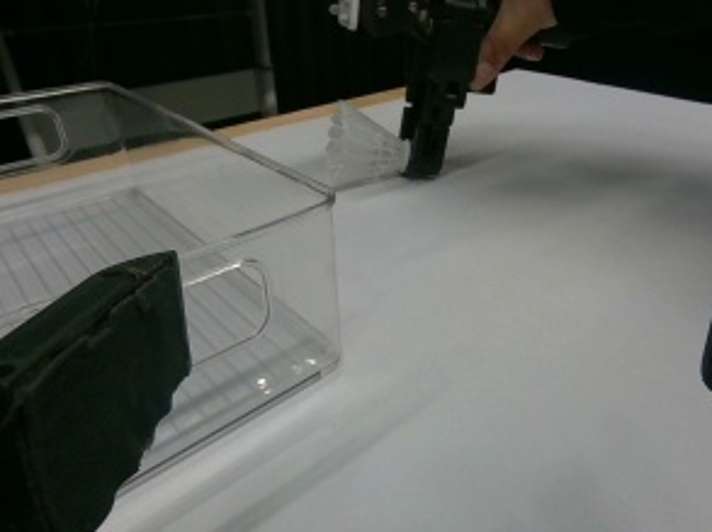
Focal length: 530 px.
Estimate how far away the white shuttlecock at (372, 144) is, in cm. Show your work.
Physical size ≈ 5.8 cm
Edges: (329, 144), (407, 144)
Apparent size = 407 − 329 = 78 px
Distance = focal length × physical size ÷ apparent size = 530 × 5.8 ÷ 78 = 39.4 cm
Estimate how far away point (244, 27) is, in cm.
209.4
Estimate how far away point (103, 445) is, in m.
0.068
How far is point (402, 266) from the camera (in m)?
0.298
